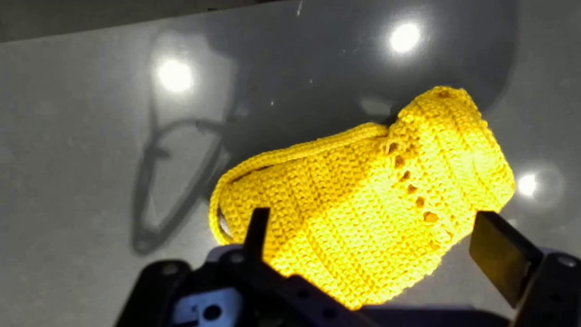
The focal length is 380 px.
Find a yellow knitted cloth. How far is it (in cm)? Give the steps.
Pixel: (373, 192)
Opposite edges: (336, 135), (397, 294)
Size in pixels = √((397 - 336)² + (294 - 135)²) = 170 px
Real size ≈ 16.3 cm
Depth = focal length · real size / size in pixels = 380 · 16.3 / 170 = 36.4 cm
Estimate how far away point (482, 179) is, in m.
0.367
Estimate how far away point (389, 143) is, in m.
0.345
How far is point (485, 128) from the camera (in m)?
0.361
